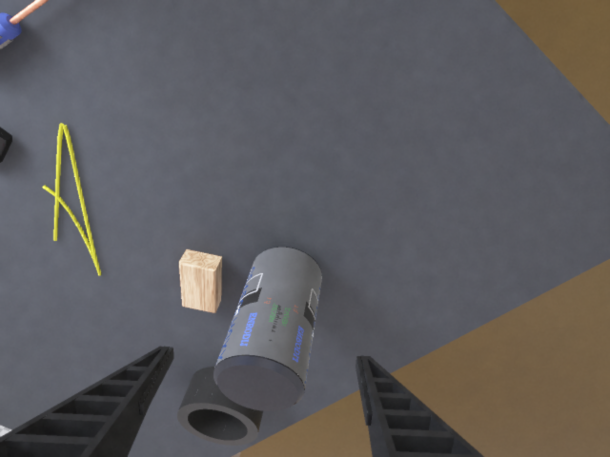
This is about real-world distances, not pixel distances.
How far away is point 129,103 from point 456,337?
14.29 inches

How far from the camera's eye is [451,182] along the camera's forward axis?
29.0 cm

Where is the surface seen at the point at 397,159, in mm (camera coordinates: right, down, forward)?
(68, -51, 285)

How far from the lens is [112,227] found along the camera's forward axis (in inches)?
14.47

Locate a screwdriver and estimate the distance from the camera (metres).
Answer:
(12, 23), 0.256 metres

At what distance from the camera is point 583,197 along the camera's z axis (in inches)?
11.11

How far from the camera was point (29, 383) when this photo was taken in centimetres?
59.0

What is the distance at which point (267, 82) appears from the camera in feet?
0.868

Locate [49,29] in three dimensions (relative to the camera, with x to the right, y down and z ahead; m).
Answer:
(-0.174, -0.135, 0.264)

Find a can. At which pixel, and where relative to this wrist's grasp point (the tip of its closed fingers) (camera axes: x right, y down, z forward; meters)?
(272, 332), offset (-0.010, 0.030, 0.143)

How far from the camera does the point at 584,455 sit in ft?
5.692

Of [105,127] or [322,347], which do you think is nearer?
[105,127]

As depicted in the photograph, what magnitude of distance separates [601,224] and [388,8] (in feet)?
0.738

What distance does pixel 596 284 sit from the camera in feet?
3.800

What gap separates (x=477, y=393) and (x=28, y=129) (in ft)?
5.665

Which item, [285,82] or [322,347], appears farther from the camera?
[322,347]

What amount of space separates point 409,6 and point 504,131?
104 millimetres

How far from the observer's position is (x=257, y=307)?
29.1cm

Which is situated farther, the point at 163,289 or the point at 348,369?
the point at 348,369

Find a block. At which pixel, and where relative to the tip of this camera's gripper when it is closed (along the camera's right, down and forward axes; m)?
(200,280), offset (-0.084, 0.006, 0.235)
